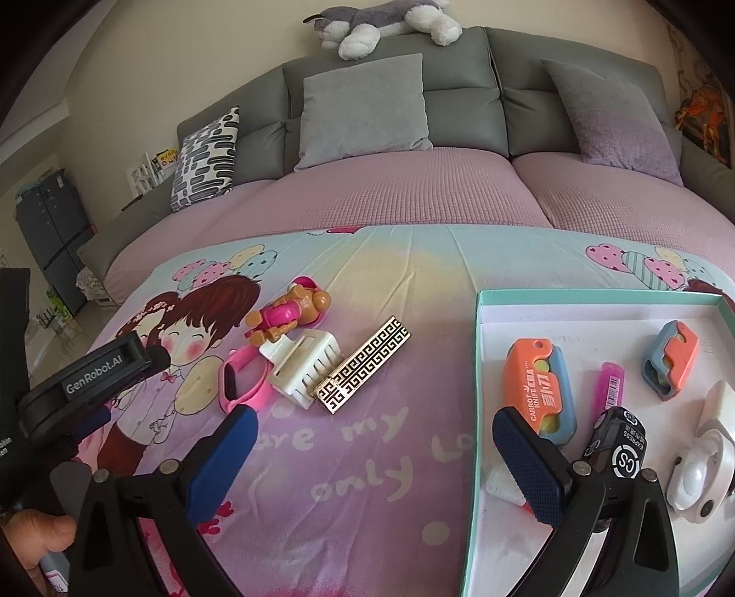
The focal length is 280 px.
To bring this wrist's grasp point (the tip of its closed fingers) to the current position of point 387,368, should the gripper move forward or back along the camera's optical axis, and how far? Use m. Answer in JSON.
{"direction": "forward", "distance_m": 0.069}

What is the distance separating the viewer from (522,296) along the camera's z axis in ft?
0.595

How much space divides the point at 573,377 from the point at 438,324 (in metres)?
0.112

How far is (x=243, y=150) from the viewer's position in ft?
2.922

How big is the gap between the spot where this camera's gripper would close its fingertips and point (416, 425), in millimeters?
51

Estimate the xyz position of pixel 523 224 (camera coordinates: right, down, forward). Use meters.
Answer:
(0.217, -0.144, 0.348)

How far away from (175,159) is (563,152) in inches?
80.86

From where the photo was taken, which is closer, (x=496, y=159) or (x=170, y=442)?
(x=170, y=442)

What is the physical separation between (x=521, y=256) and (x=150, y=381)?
422 mm

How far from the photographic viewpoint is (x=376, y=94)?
614 millimetres

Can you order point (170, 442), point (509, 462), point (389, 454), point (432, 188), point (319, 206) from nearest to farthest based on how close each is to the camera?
point (509, 462)
point (389, 454)
point (170, 442)
point (432, 188)
point (319, 206)

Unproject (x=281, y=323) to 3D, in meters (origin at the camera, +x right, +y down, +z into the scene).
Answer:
(-0.067, 0.000, 0.201)

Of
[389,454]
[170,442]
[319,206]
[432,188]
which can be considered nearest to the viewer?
[389,454]

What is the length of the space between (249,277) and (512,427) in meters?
0.332

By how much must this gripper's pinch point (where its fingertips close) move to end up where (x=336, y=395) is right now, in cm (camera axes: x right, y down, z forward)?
(-2.5, 0.9, 4.8)

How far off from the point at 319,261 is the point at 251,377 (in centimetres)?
15.8

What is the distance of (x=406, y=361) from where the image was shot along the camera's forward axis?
0.200 m

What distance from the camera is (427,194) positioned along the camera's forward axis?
42.3 cm

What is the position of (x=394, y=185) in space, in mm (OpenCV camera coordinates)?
(40, -254, 471)

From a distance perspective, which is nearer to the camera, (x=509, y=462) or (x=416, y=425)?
(x=509, y=462)

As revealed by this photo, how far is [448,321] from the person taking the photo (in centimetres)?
21.6

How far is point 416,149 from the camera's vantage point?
64.7cm

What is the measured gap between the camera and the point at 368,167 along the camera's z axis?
0.583m

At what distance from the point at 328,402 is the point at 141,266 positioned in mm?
916

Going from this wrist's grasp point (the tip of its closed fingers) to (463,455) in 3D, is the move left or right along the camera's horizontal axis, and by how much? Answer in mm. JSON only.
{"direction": "right", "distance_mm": 51}

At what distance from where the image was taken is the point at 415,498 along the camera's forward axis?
0.133m

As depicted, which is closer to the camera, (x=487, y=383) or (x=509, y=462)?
(x=509, y=462)
